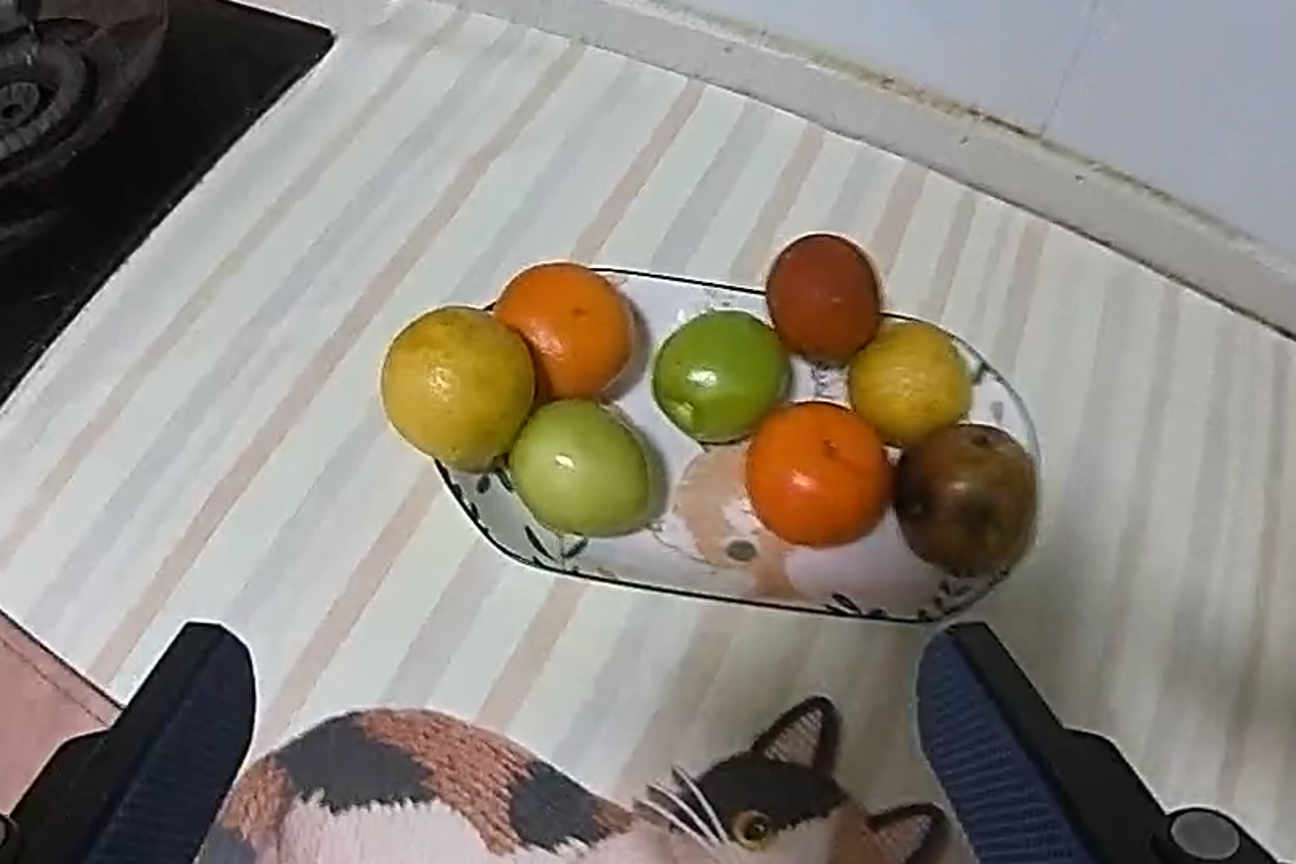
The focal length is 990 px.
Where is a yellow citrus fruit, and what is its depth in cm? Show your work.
Pixel: (453, 383)
Endpoints: (392, 341), (521, 426)
Apparent span = √((521 - 392)² + (426 - 341)²) = 154 px
Physical span ≈ 6.1 cm
Depth = focal length · physical span / apparent span = 990 · 6.1 / 154 = 39.2 cm
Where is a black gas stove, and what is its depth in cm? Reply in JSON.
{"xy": [32, 129], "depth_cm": 53.7}
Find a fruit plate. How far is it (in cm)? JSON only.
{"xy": [702, 550], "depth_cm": 41.9}
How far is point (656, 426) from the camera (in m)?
0.456
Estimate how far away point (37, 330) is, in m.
0.483
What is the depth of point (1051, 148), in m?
0.518
